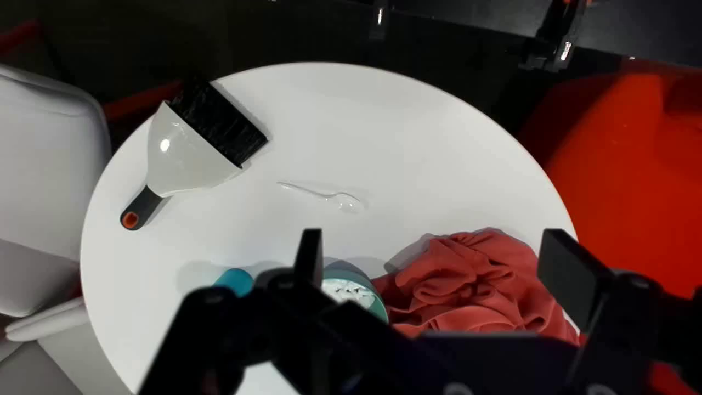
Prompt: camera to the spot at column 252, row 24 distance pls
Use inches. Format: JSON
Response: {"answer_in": 52.5}

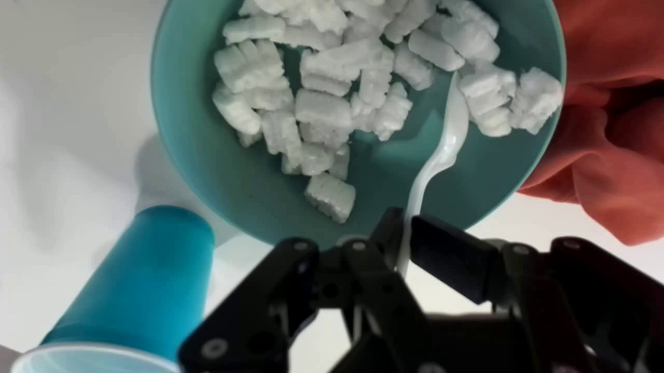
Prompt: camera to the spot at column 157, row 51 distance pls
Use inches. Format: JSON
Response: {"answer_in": 5.9}

